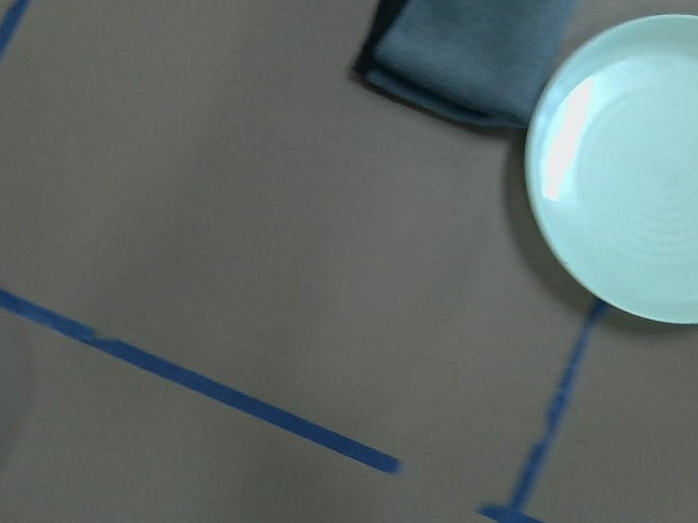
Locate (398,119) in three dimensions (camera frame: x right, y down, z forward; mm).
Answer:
(30, -86, 352)

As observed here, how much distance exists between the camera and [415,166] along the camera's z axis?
1.146ft

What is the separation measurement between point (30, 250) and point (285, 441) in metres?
0.185

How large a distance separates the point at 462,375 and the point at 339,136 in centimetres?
16.1

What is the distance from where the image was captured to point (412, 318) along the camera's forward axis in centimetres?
34.1

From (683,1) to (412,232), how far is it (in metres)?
0.232

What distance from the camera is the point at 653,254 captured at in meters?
0.346

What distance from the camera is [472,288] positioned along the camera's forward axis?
34.4 centimetres

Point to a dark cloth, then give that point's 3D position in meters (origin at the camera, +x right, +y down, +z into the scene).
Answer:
[472, 38], at (0.072, -0.130, 0.338)

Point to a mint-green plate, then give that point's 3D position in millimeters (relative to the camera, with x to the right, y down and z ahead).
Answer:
[659, 166], at (191, -58, 351)

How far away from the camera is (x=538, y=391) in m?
0.339

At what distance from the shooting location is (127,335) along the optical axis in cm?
33.6

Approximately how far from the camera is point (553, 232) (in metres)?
0.337

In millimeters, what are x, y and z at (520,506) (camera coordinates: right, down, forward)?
(100, 143, 333)

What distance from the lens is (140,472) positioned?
32.9cm

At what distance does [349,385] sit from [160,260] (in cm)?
13.2
